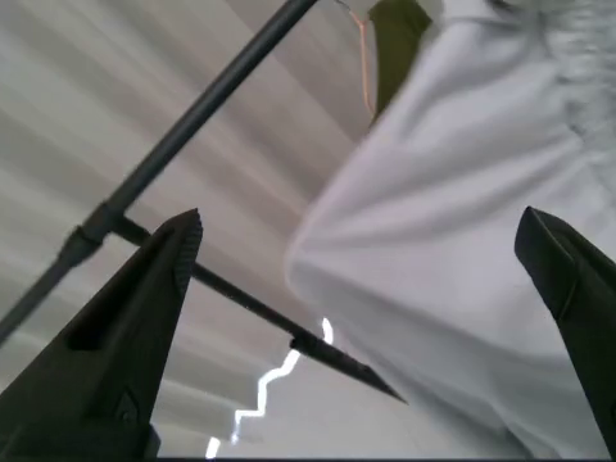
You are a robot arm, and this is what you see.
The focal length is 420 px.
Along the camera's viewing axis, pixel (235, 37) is 40 inches out.
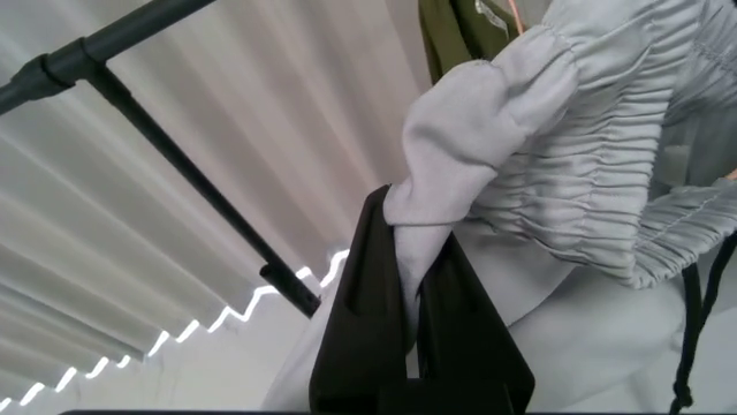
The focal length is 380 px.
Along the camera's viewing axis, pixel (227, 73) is 39 inches out.
